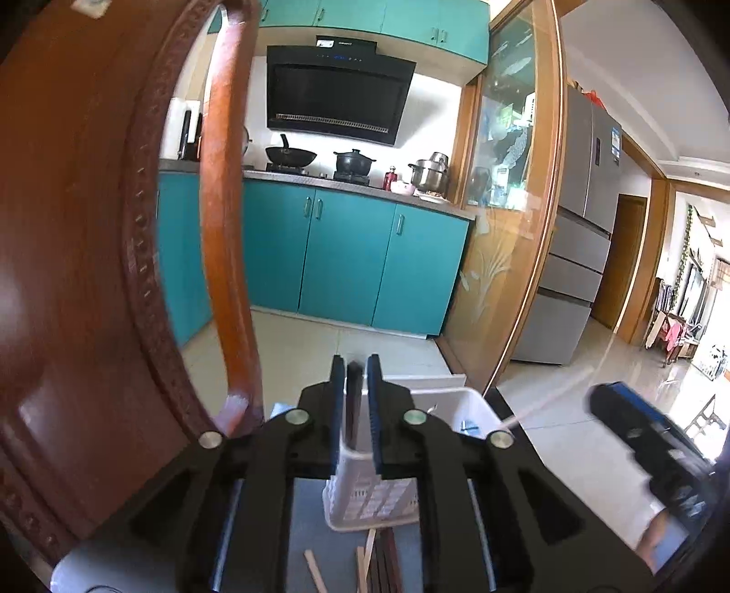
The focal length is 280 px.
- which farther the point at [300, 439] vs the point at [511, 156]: the point at [511, 156]
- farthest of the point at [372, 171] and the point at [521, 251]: the point at [372, 171]
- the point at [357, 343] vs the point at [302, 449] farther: the point at [357, 343]
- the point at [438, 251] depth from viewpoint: 150 cm
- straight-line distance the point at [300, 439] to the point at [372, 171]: 190 cm
